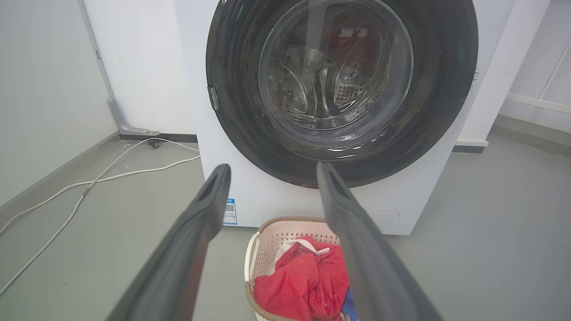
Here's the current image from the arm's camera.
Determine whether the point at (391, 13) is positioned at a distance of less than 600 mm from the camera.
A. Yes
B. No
A. Yes
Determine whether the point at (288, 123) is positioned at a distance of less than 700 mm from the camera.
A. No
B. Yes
B. Yes
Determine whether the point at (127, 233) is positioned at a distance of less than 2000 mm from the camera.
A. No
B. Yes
B. Yes
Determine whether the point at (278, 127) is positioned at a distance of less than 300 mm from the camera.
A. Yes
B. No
B. No
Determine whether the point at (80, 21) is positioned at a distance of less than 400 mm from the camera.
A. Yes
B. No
B. No
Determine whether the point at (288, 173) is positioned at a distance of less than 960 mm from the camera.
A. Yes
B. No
A. Yes
